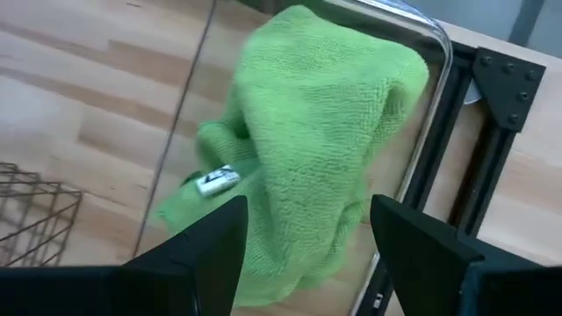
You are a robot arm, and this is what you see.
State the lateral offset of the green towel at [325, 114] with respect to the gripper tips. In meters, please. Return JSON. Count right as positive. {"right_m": 0.011}
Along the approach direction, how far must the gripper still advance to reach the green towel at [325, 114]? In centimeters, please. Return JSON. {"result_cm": 6.0}
